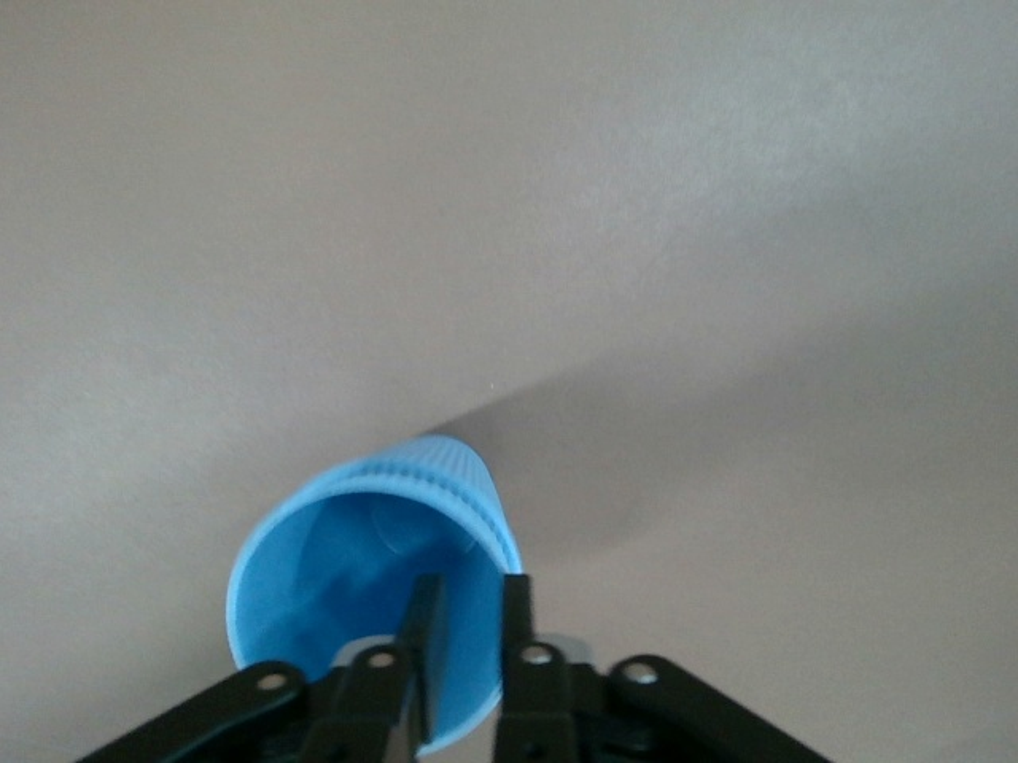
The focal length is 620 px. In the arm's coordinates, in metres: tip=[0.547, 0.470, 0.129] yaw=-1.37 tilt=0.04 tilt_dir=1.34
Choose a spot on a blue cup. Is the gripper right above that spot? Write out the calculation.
Blue cup: at (326, 571)
Spot straight below the gripper: (495, 493)
Offset right in the image ≈ -0.058 m
Offset up in the image ≈ -0.013 m
Image right, in the arm's axes = (cos(yaw), sin(yaw)) = (cos(-1.37), sin(-1.37)) = (0.199, -0.980)
Image up, in the arm's axes = (-sin(yaw), cos(yaw)) = (0.980, 0.199)
Move = offset right × image right + offset up × image up = -0.058 × (0.199, -0.980) + (-0.013) × (0.980, 0.199) = (-0.024, 0.054) m
Goal = tip + move = (0.547, 0.470) + (-0.024, 0.054) = (0.523, 0.524) m
Length of the move = √((-0.024)² + 0.054²) = 0.059 m
Lined up (within 0.02 m)? 0.059 ≥ 0.02, so no
